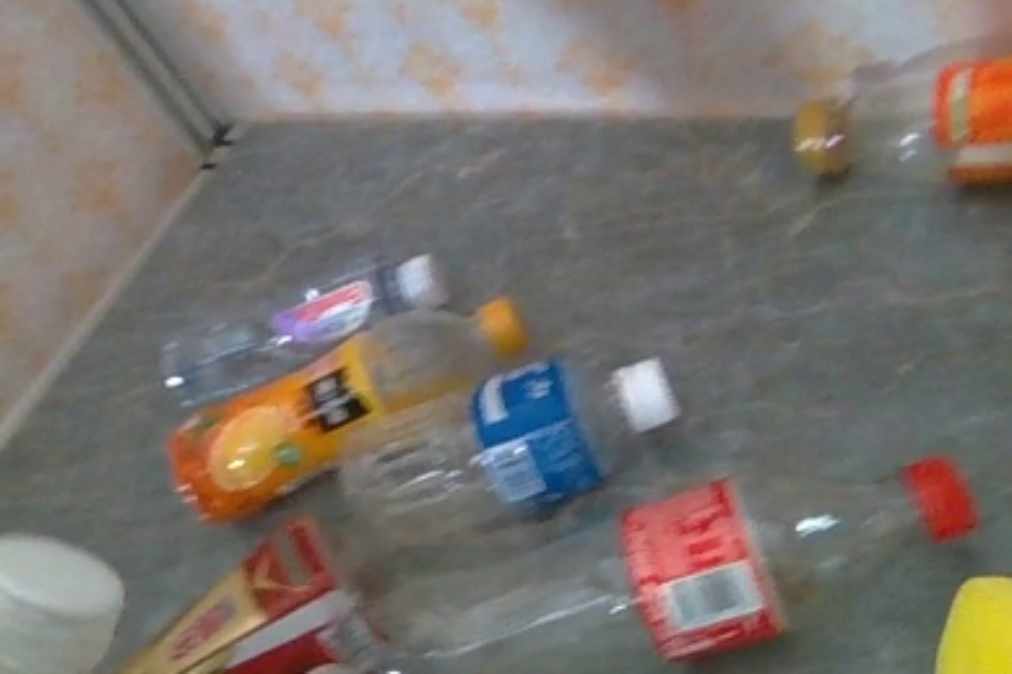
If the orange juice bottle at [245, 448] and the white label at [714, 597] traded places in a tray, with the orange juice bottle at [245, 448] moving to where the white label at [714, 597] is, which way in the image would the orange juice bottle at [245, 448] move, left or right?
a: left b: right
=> b
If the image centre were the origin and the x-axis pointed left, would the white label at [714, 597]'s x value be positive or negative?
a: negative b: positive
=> a
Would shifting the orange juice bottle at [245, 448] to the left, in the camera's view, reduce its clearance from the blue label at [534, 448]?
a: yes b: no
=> b
